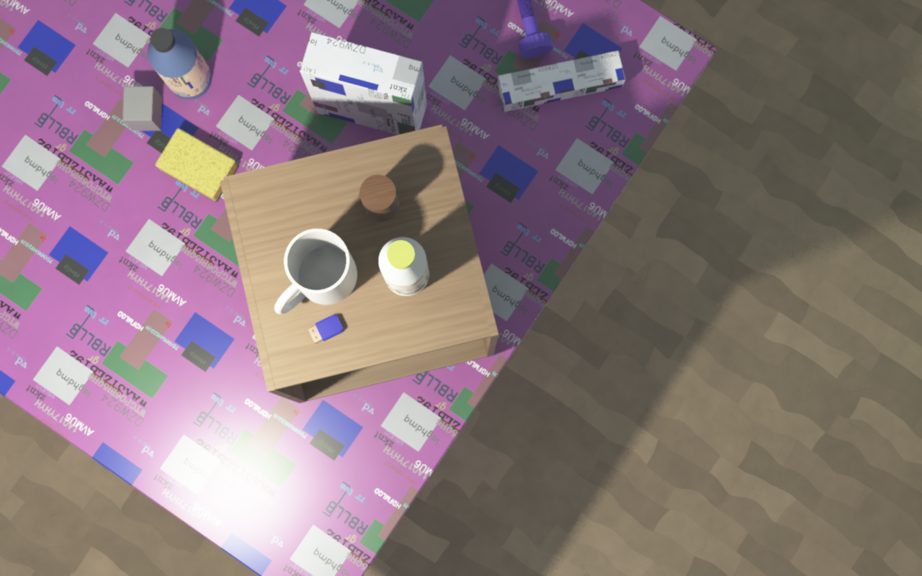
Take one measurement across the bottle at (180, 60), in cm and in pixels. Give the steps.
Physical size: about 6.2 cm
Opposite edges: (160, 76), (197, 49)
Apparent size = sqrt((197 - 160)^2 + (76 - 49)^2) = 46 px
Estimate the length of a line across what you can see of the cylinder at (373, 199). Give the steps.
Physical size: about 4.1 cm
Opposite edges: (362, 203), (396, 192)
Apparent size = sqrt((396 - 362)^2 + (203 - 192)^2) = 36 px
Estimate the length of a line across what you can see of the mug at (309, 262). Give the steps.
Physical size: about 8.3 cm
Opposite edges: (304, 232), (318, 303)
Apparent size = sqrt((318 - 304)^2 + (303 - 232)^2) = 72 px
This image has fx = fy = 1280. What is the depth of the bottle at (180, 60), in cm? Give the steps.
Distance = focal length * physical size / apparent size = 1280 * 6.2 / 46 = 172.5 cm
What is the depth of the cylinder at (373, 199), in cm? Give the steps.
Distance = focal length * physical size / apparent size = 1280 * 4.1 / 36 = 145.8 cm
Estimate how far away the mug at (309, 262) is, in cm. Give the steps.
Distance = focal length * physical size / apparent size = 1280 * 8.3 / 72 = 147.6 cm
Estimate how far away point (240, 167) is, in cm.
184.9
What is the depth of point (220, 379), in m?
1.81
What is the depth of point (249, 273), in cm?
152.8
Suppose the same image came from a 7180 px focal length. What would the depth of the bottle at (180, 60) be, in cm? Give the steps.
Distance = focal length * physical size / apparent size = 7180 * 6.2 / 46 = 967.7 cm
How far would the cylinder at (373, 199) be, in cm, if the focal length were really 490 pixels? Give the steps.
Distance = focal length * physical size / apparent size = 490 * 4.1 / 36 = 55.8 cm
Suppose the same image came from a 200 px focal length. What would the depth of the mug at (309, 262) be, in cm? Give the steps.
Distance = focal length * physical size / apparent size = 200 * 8.3 / 72 = 23.1 cm
